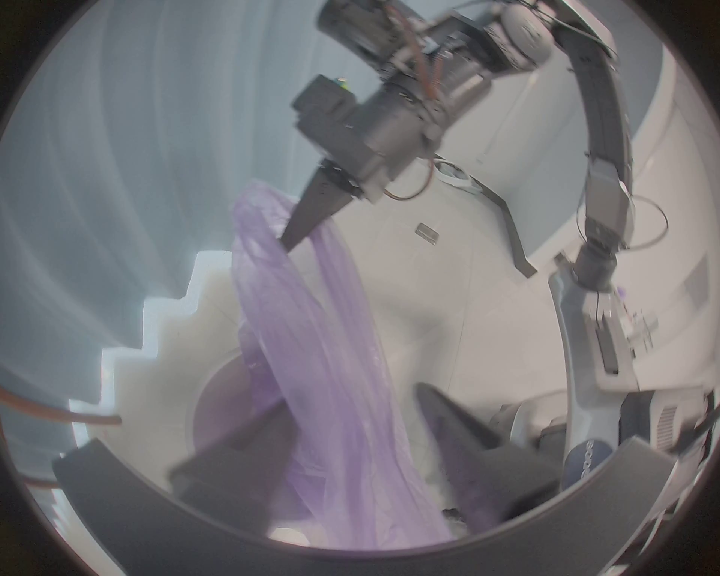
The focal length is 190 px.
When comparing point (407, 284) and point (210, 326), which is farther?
point (407, 284)

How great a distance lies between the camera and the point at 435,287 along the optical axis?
2.298 feet

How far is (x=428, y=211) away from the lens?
40.29 inches

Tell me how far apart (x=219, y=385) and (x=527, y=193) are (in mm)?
2170

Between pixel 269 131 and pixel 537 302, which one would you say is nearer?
pixel 269 131

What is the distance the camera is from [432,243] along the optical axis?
853 millimetres

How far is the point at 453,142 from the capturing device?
145.4cm

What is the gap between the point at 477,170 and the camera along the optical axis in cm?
154.8

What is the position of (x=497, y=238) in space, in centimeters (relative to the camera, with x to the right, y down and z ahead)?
(96.2, -34.8, 115.8)

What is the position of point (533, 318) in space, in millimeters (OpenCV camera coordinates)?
(922, 162, 806)

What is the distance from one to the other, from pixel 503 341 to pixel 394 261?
552 millimetres

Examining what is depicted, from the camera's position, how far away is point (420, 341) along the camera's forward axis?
561 millimetres

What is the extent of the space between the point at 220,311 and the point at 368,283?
45.1cm

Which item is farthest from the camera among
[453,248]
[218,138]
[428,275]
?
[453,248]

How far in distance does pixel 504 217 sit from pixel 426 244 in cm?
131.5

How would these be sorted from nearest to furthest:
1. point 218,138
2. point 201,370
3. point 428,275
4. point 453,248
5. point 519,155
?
1. point 218,138
2. point 201,370
3. point 428,275
4. point 453,248
5. point 519,155

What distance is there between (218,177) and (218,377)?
0.371 meters

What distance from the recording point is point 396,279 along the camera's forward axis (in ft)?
2.210

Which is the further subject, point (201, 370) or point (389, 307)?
point (389, 307)

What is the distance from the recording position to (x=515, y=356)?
63.5 centimetres

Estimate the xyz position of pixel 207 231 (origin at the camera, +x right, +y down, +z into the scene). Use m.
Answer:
(-0.380, -0.141, 0.399)

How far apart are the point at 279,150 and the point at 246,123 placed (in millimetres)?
114

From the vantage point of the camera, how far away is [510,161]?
1330mm
